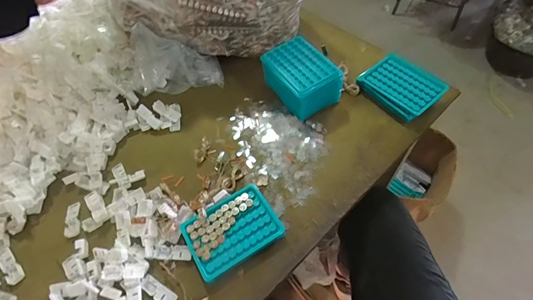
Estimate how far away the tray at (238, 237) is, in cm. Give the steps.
Edges: (192, 257), (271, 207)
Physical size ≈ 14.0 cm
Size in pixels = √((271 − 192)² + (257 − 207)²) = 93 px
Focal length ≈ 310 px
Distance = focal length × physical size / size in pixels = 310 × 14.0 / 93 = 46.7 cm
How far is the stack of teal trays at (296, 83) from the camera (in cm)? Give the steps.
Edges: (279, 45), (330, 105)
Physical size ≈ 15.0 cm
Size in pixels = √((330 − 279)² + (105 − 45)²) = 79 px
Distance = focal length × physical size / size in pixels = 310 × 15.0 / 79 = 58.9 cm
